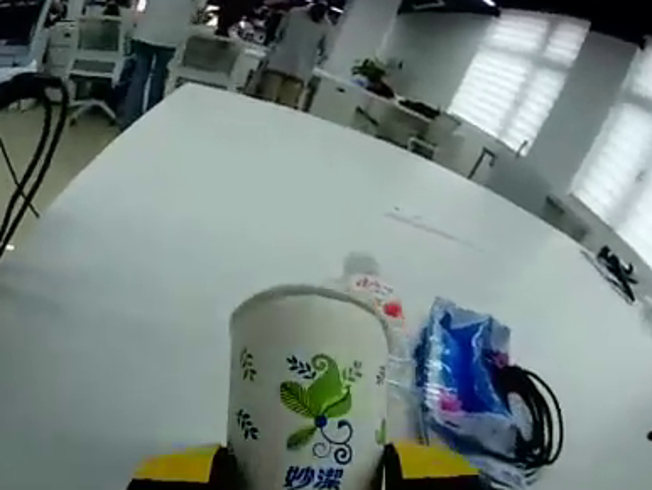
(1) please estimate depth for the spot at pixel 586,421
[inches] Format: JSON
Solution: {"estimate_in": 13}
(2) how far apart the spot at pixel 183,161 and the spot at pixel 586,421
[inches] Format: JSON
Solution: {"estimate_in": 26}
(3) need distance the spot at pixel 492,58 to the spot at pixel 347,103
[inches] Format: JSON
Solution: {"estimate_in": 96}
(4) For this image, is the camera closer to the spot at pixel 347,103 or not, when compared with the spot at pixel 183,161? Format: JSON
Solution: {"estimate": false}
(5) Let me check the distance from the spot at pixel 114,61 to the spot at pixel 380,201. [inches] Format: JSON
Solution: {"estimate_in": 103}
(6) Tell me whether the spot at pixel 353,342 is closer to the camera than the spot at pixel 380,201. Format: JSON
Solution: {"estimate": true}
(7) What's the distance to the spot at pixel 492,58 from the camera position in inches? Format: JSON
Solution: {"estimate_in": 156}
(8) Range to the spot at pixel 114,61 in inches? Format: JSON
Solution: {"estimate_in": 83}
